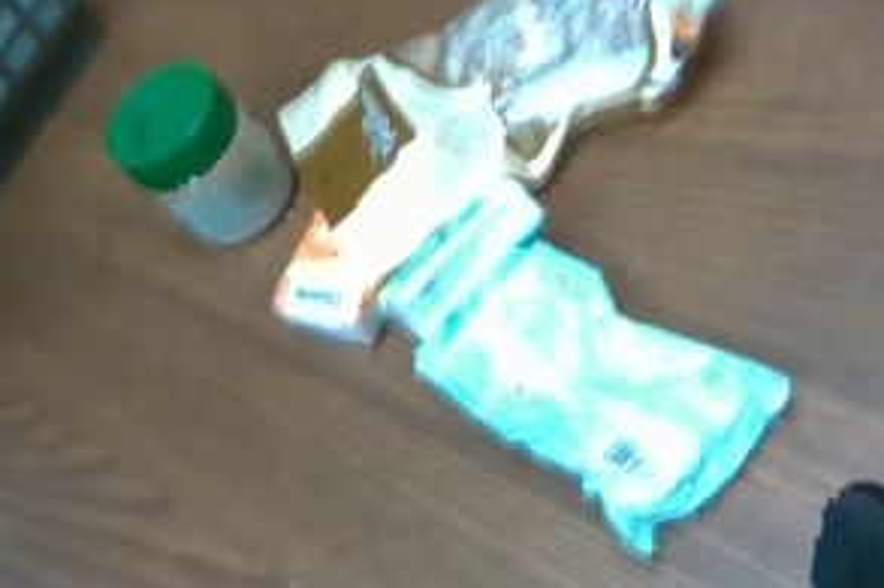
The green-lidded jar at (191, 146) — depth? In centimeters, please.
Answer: 47.1 cm
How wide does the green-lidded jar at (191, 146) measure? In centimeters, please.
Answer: 6.0 cm
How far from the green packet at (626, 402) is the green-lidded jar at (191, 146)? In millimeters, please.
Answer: 232 mm
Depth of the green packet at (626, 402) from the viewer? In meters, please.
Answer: 0.355 m
